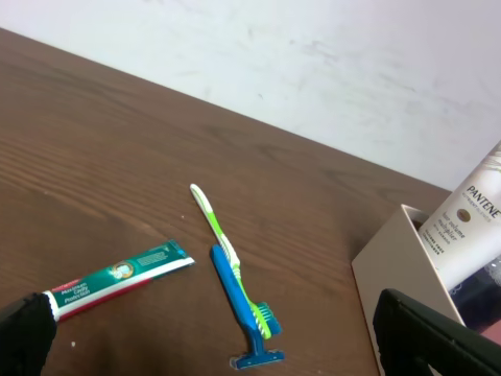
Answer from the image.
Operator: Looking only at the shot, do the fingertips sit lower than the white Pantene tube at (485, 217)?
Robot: Yep.
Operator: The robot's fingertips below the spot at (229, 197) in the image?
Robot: Yep.
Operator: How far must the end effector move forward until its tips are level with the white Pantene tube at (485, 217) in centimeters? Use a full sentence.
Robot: The gripper's remaining advance to be level with the white Pantene tube at (485, 217) is 14.4 centimeters.
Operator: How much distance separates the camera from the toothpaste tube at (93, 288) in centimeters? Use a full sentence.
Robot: The camera is separated from the toothpaste tube at (93, 288) by 24.0 centimeters.
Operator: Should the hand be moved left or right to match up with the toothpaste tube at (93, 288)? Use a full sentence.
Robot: To line up with the toothpaste tube at (93, 288), the gripper must shift left.
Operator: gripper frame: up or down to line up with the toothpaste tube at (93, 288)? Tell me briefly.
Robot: Shift down.
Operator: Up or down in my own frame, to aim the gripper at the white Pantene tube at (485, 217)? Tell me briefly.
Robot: It's down.
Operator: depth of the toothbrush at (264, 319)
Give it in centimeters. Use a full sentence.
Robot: The toothbrush at (264, 319) has a depth from the camera of 27.4 centimeters.
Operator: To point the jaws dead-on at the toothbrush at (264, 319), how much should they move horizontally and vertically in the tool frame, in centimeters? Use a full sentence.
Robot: It's 4.7 centimeters to the right and 14.3 centimeters down in the gripper's frame.
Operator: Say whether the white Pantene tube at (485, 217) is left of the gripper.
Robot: Nope
